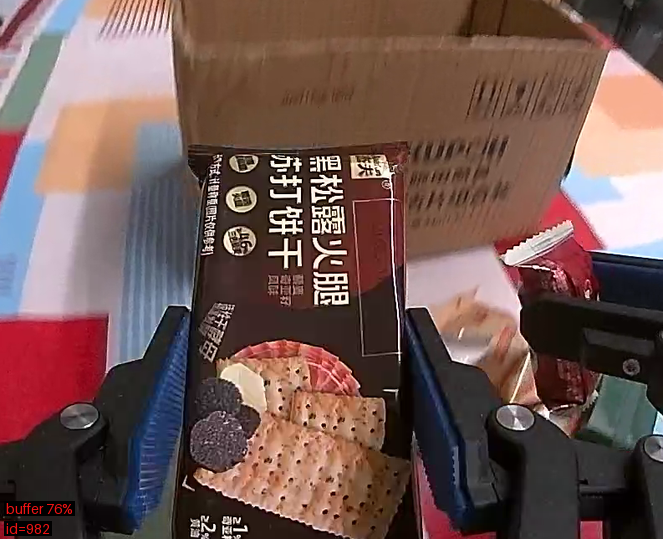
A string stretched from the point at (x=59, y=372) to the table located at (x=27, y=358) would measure 2.3 centimeters.
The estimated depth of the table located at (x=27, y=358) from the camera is 25.0 centimeters.
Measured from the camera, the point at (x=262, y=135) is 21.9 centimeters away.
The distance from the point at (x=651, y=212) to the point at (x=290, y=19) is 33.7 centimeters.
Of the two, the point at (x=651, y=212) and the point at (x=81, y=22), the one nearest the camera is the point at (x=651, y=212).
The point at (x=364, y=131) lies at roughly 23.2 centimeters from the camera.
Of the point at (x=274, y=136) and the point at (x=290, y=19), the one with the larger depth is the point at (x=290, y=19).
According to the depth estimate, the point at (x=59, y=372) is 24.9 centimeters from the camera.
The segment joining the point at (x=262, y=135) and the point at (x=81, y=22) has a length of 47.8 centimeters.
